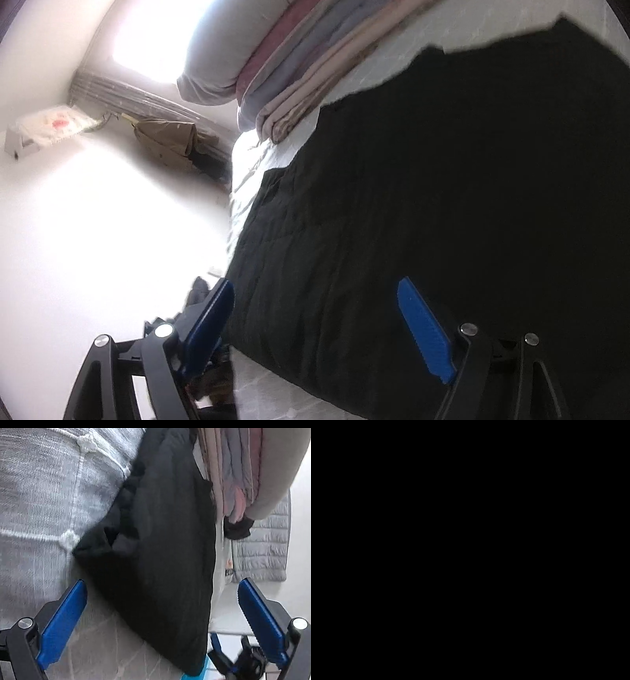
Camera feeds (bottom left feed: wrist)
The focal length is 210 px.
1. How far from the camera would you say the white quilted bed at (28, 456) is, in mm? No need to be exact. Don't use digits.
Ninety-four millimetres
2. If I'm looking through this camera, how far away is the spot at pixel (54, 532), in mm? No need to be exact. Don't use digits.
One hundred sixteen millimetres
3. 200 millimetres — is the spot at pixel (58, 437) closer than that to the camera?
Yep
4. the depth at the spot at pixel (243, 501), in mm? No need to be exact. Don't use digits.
Eight hundred fifty-eight millimetres
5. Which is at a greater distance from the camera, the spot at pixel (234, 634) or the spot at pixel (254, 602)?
The spot at pixel (234, 634)
